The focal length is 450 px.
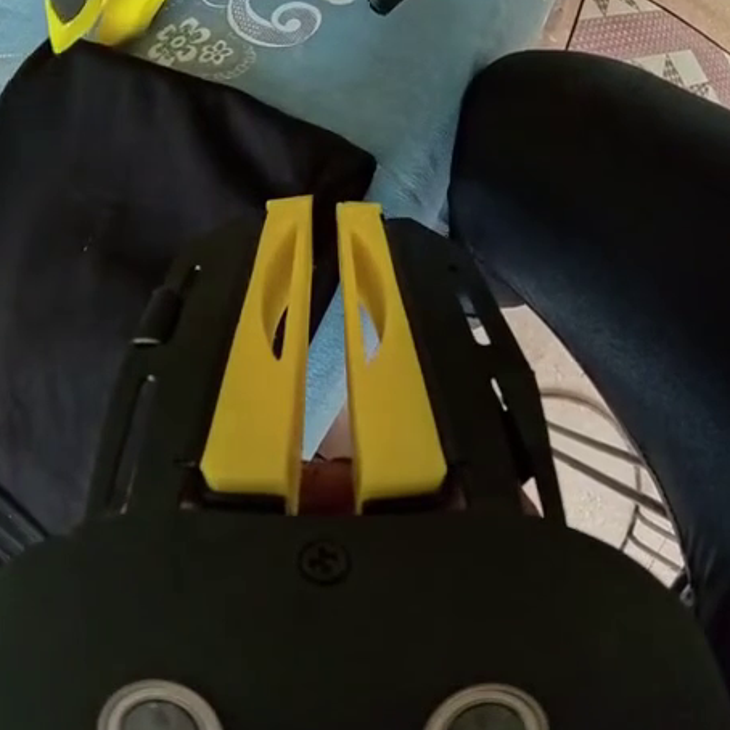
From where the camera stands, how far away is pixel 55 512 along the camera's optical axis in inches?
9.77

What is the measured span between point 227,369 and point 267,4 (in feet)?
1.023

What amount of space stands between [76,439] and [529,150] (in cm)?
31.8

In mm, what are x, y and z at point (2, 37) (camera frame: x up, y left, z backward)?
(271, 337, -248)

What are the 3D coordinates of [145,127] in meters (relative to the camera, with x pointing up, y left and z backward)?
(0.138, 0.135, -0.227)

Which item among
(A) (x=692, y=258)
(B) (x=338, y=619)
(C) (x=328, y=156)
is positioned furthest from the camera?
(C) (x=328, y=156)

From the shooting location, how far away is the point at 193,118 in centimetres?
22.6

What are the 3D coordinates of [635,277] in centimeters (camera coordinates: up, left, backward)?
(3.4, -13.0, -19.4)

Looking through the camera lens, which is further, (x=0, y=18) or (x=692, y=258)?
(x=0, y=18)

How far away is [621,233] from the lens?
19.6cm

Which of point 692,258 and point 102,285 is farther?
point 102,285

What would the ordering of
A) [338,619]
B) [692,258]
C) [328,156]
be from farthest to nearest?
[328,156] → [692,258] → [338,619]

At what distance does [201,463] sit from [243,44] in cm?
30.3

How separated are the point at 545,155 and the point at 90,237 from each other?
10.79 inches

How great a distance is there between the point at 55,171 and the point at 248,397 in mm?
265

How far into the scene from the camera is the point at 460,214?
271 millimetres

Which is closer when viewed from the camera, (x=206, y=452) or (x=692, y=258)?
(x=206, y=452)

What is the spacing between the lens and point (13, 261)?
0.766 ft

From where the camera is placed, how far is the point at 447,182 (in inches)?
10.65

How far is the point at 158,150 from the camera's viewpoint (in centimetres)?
22.9

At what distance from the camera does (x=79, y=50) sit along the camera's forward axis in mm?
216

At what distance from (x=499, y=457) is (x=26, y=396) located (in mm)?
288

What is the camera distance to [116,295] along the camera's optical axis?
23.7 cm
